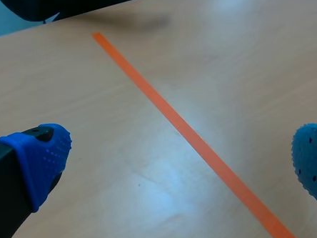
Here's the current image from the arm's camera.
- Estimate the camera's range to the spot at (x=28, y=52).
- 51.2 centimetres
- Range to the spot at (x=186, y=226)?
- 30.5 centimetres
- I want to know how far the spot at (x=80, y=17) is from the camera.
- 59.0 centimetres
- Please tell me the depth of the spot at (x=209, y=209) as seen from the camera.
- 31.9 centimetres
